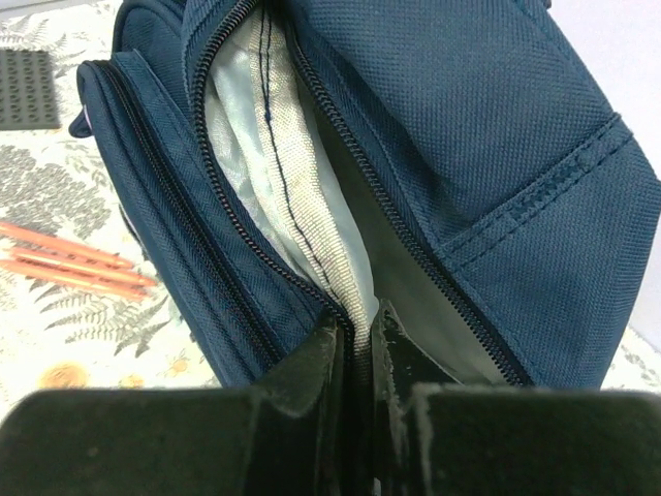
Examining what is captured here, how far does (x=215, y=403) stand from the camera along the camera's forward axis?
34 millimetres

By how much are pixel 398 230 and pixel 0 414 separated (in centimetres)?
42.4

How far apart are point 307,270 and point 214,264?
0.151 ft

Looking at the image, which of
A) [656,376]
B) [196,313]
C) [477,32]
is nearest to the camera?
[477,32]

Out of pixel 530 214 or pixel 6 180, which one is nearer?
pixel 530 214

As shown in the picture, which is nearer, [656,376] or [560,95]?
[560,95]

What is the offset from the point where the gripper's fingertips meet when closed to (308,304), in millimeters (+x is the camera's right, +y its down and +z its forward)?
(-16, -3, -15)

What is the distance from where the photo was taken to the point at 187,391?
0.04m

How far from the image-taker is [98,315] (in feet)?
1.49

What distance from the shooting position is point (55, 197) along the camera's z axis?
0.51 m

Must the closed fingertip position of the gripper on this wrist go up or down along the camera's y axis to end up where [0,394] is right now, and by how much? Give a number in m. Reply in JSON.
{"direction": "down", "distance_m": 0.105}

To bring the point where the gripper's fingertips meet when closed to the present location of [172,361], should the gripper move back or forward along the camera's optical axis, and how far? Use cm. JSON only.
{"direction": "forward", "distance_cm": 29.9}

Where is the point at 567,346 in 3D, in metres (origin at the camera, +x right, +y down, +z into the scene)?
(0.064, 0.026, 0.115)

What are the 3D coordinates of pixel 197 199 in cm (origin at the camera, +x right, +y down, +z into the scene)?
(-4.6, -1.7, 16.0)

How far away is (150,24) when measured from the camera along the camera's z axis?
0.18 metres

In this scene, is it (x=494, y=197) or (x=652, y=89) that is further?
(x=652, y=89)

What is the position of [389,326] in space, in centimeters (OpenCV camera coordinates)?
(1.5, 2.0, 11.2)

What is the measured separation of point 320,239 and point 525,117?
5.9 centimetres

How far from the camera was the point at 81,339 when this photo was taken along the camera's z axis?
1.434 feet

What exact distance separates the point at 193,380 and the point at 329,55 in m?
0.40

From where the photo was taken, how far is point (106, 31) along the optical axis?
26.07 inches

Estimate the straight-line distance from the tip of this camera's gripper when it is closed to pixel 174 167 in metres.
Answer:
0.08

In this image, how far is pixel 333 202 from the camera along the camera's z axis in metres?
0.12

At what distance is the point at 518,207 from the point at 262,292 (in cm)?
8.2

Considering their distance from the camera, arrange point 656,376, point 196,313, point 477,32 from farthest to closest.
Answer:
point 656,376 → point 196,313 → point 477,32

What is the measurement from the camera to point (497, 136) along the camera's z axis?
0.11 m

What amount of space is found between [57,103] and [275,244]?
1.870 feet
